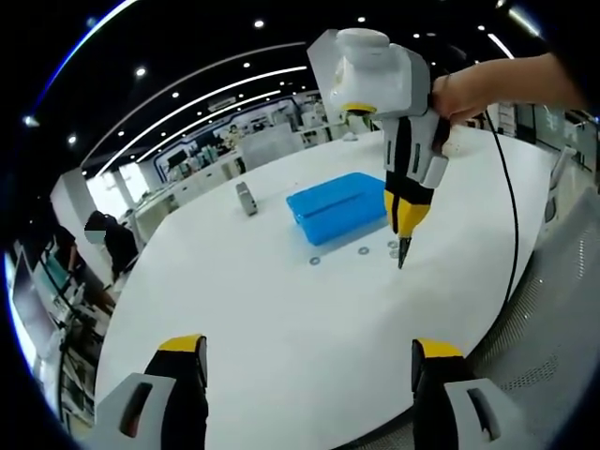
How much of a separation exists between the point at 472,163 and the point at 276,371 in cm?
72.2

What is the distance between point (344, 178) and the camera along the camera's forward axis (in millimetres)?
397

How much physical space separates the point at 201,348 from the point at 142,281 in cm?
53.6

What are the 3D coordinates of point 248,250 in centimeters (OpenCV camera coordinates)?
(-11.9, 1.4, 36.8)

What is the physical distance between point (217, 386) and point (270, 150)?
1.758 m

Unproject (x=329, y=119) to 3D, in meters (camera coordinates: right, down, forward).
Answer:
(0.358, -2.383, 3.257)

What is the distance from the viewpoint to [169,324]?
258 mm

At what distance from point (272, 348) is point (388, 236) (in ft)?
0.745

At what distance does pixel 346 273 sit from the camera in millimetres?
256

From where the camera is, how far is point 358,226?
329 millimetres

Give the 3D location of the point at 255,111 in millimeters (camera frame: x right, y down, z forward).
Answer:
(-1529, -3655, 4416)

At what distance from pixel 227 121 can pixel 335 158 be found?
528.7 centimetres

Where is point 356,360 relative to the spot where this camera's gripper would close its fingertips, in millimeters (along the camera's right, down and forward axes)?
(40, 53, 46)

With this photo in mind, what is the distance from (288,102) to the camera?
178.26 inches

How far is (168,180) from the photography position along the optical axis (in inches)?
165.23

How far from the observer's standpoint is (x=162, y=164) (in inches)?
162.55

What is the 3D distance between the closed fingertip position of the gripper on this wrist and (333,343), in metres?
0.083

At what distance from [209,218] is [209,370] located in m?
0.521

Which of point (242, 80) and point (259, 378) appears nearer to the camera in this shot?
point (259, 378)

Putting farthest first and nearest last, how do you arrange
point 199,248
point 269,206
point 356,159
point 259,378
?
point 356,159, point 269,206, point 199,248, point 259,378

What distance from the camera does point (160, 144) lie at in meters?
3.873

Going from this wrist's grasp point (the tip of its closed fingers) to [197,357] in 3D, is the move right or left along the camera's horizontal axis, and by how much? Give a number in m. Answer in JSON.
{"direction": "left", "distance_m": 0.057}

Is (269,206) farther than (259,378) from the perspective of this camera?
Yes

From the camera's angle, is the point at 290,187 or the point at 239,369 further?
the point at 290,187

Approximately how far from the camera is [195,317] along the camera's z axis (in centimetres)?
26.0

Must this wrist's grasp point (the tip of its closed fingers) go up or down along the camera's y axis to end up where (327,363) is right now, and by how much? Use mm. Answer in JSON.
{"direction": "down", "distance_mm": 59}

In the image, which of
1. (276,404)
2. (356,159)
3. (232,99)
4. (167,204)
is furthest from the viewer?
(232,99)
